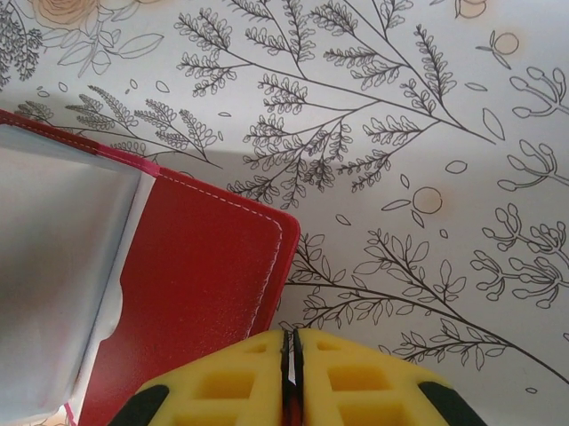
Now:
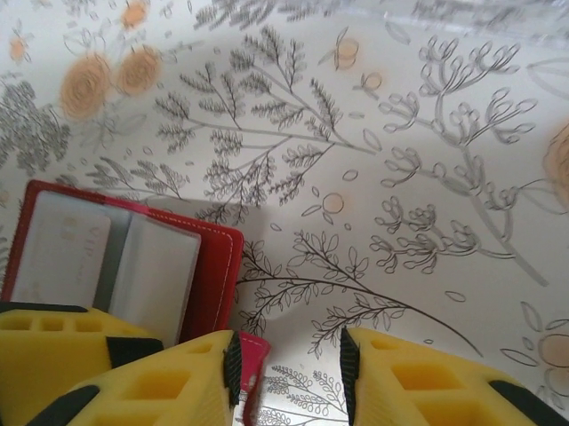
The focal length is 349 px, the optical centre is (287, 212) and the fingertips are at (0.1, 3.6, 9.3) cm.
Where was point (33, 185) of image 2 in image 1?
out of view
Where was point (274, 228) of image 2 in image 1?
[340, 221]
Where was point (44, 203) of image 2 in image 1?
[6, 143]
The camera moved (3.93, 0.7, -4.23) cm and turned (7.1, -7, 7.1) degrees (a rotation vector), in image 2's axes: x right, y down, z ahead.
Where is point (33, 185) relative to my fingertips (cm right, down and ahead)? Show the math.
Same point in image 1: out of view, so can't triangulate
Estimated depth ≈ 20.4 cm
Right of the camera ≈ -15.1 cm
Down from the camera ≈ -1.6 cm
From the fingertips = (right, down, depth) − fingertips = (-15.1, -1.6, 20.4) − (0.1, 3.6, 9.3) = (-15.2, -5.2, 11.1) cm
Would closing now pinch that exact spot? no
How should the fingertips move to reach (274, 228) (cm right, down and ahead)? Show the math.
Same point in image 1: (340, 221)
Lens distortion: small
Without the rotation = (340, 221) rotated by (-7.1, 7, -7.1) degrees = (389, 256)
Shift in x = 389 − 274 = 115 px
Pixels from centre = 389 − 287 = 102 px
Depth = (focal length × move right − pixels from centre × move ahead) ÷ shift = (349 × 3.93 − 102 × (-4.23)) ÷ 115 = (1371.57 − (-431.46)) ÷ 115 = 1803.03 ÷ 115 = 15.7 cm
Right of the camera = (x − centre x) × depth ÷ focal length = (274 − 287) × 15.7 ÷ 349 = -0.6 cm
Down from the camera = (y − centre y) × depth ÷ focal length = (228 − 212) × 15.7 ÷ 349 = 0.7 cm
From the fingertips = (right, down, depth) − fingertips = (-0.6, 0.7, 15.7) − (0.1, 3.6, 9.3) = (-0.7, -2.9, 6.4) cm
Would closing now pinch that exact spot? no
